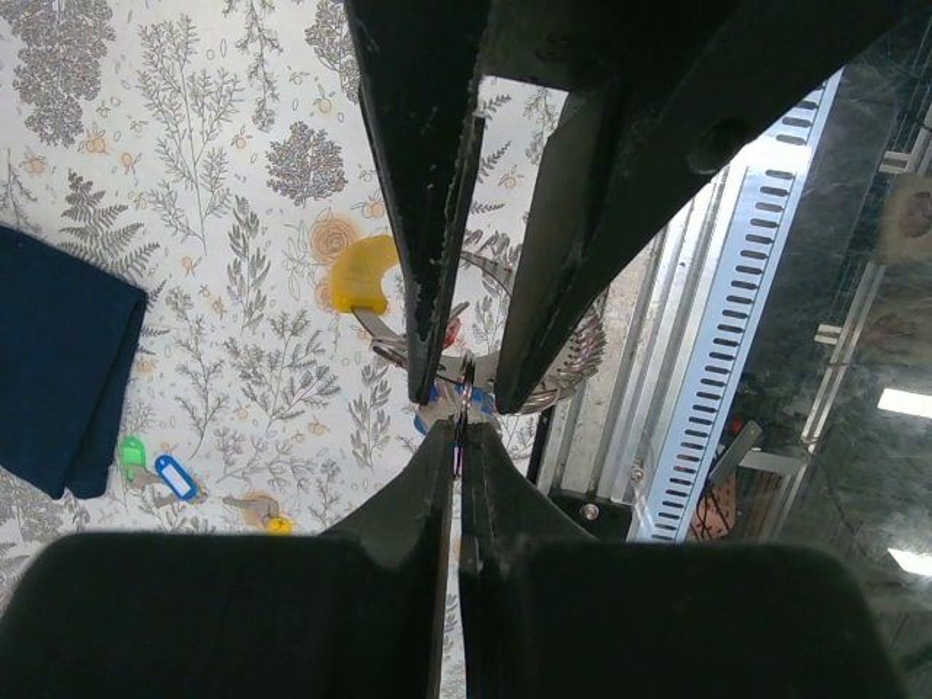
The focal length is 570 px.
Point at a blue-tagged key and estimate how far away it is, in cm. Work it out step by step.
Location: (169, 469)
Opposite edges: (158, 457), (192, 497)
Apparent span = √((192 − 158)² + (497 − 457)²) = 52 px
Physical span ≈ 4.8 cm
Depth = focal length × physical span / apparent span = 570 × 4.8 / 52 = 52.6 cm
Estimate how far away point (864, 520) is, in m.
0.446
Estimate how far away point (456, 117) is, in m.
0.081
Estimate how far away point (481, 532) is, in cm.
7.7
